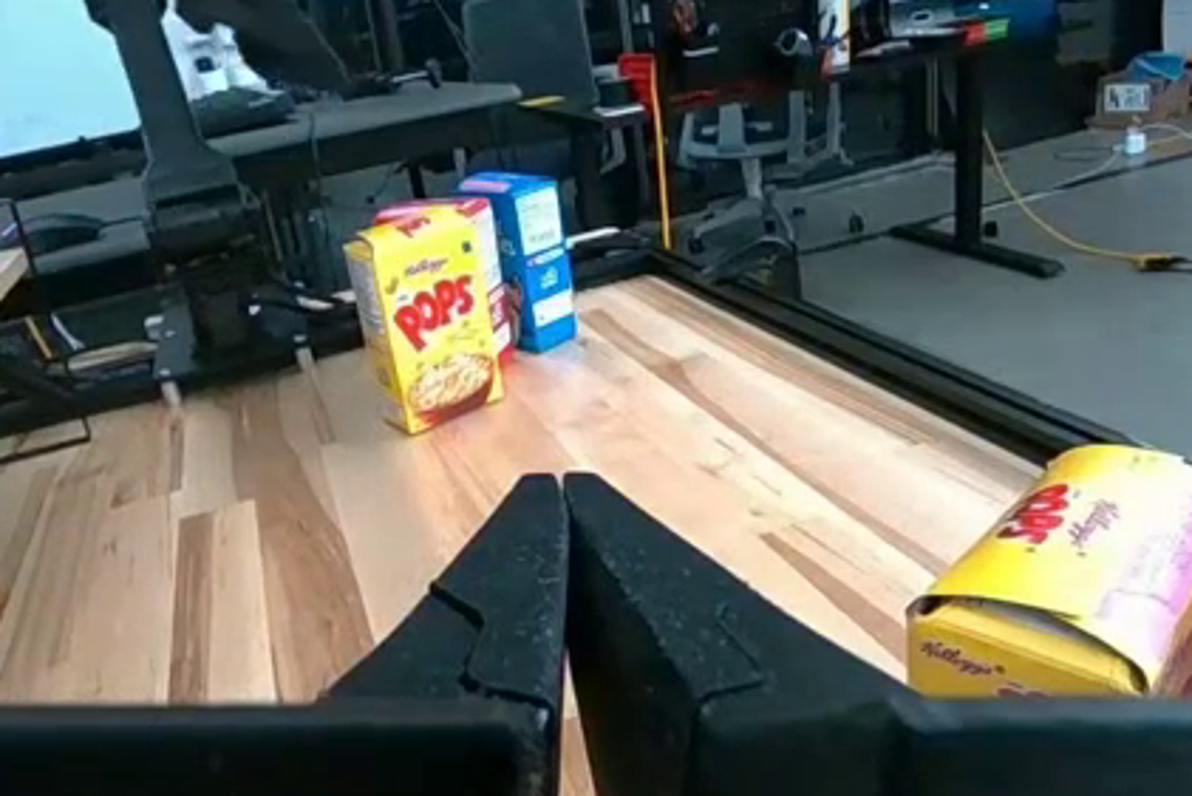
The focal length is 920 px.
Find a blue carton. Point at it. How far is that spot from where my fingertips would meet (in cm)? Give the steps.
Where the fingertips would meet: pixel (571, 511), depth ≈ 10.9 cm
Blue carton: pixel (525, 194), depth ≈ 65.1 cm
Ahead = object depth - fingertip depth = 65.1 - 10.9 = 54.2 cm
Right of the fingertips ≈ 2.0 cm
Down from the fingertips ≈ -13.2 cm
Total distance = √(ahead² + right² + down²) = √(54.2² + 2.0² + (-13.2)²) = 55.8 cm
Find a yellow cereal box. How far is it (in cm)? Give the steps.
Position in the image: (411, 256)
Opposite edges: (410, 216), (458, 411)
Apparent span = √((458 - 410)² + (411 - 216)²) = 201 px
True span ≈ 13.2 cm
Distance = focal length × true span / apparent span = 920 × 13.2 / 201 = 60.4 cm
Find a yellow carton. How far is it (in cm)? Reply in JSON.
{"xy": [1077, 607], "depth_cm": 16.7}
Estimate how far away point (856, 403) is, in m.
0.530
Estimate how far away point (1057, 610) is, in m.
0.166
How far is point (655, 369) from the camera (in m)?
0.625
